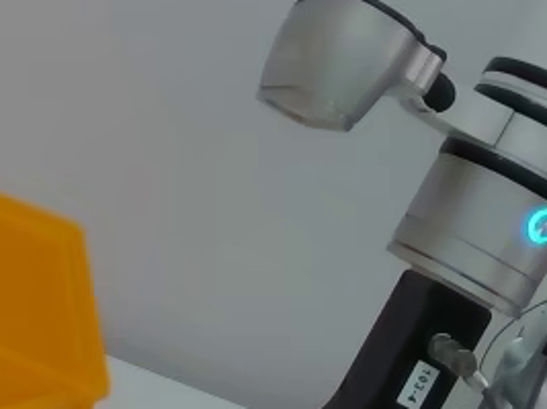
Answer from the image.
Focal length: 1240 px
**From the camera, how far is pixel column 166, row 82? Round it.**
0.84 m

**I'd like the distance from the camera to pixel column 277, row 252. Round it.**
0.84 m

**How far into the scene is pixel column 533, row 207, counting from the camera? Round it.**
0.44 m

